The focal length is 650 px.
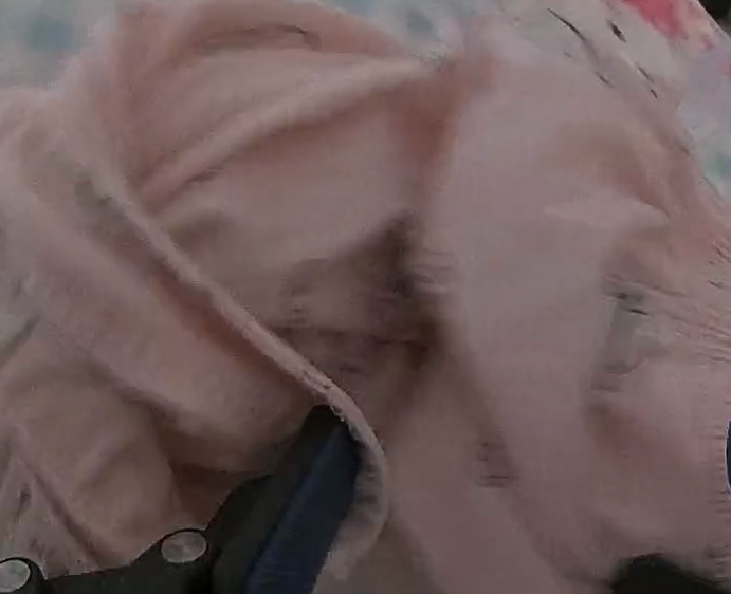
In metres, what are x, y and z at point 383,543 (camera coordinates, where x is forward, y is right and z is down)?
(0.165, 0.002, 0.065)

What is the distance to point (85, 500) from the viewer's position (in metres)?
0.130

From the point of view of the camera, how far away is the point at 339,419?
11.2cm

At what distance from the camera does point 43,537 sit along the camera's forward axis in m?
0.128

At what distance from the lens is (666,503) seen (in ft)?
0.418

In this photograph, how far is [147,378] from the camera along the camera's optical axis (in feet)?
0.433

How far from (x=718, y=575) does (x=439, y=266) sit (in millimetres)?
92

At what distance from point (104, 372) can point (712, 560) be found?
13.7 cm

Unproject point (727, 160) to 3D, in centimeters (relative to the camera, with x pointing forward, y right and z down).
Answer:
(30.5, 19.1, -7.3)

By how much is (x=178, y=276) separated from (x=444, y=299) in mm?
57

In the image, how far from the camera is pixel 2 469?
5.07 inches

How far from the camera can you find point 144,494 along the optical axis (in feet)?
0.446

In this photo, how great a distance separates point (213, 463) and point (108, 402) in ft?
0.088

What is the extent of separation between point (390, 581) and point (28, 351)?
10.5cm

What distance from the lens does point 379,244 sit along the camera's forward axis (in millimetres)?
151

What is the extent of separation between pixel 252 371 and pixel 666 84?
305 millimetres

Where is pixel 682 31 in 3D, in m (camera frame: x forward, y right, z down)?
(0.369, 0.204, -0.178)

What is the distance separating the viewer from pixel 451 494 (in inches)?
5.72
